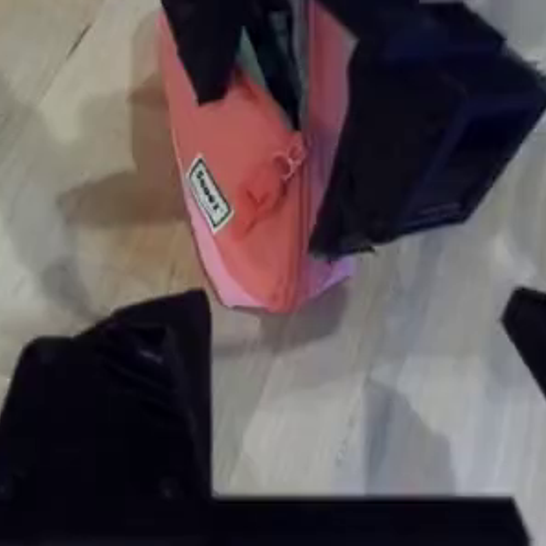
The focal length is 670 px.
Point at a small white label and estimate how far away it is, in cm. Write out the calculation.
Location: (206, 192)
Edges: (191, 164), (225, 225)
Size in pixels = √((225 − 191)² + (225 − 164)²) = 70 px
True size ≈ 3.7 cm
Distance = focal length × true size / size in pixels = 670 × 3.7 / 70 = 35.4 cm
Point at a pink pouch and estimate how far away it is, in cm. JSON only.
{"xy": [256, 164], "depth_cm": 30.2}
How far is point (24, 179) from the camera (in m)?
0.377
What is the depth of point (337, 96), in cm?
27.7
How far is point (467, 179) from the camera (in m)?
0.184
